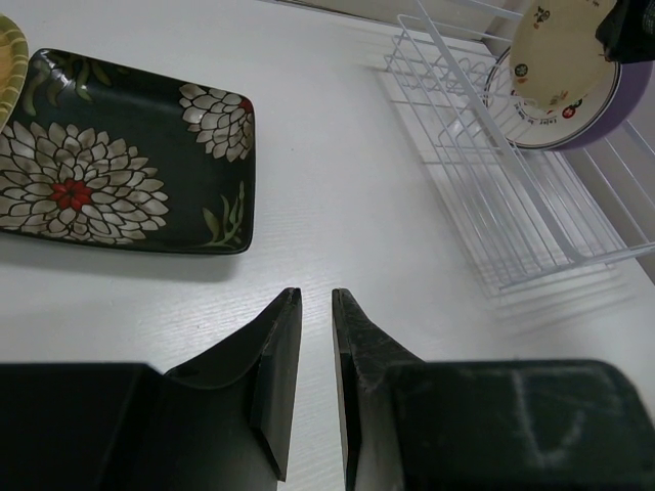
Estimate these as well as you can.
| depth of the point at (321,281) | 36.8 cm |
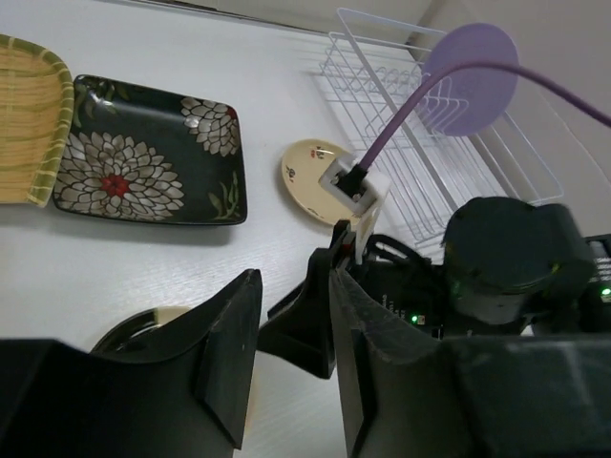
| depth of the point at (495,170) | 80.8 cm |
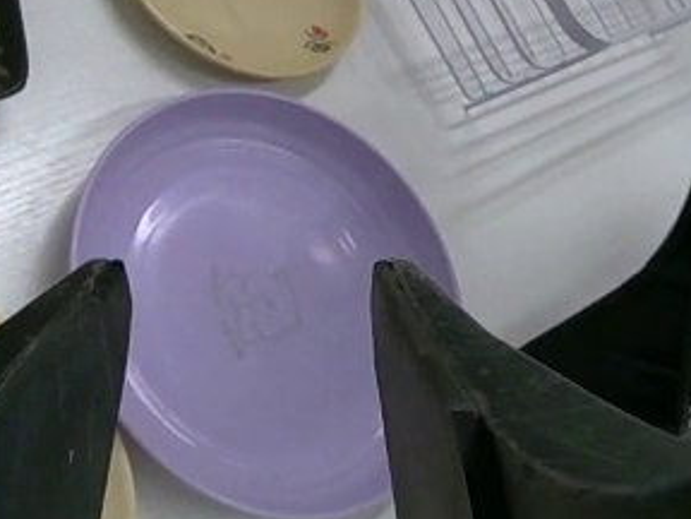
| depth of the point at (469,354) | 10.2 cm |
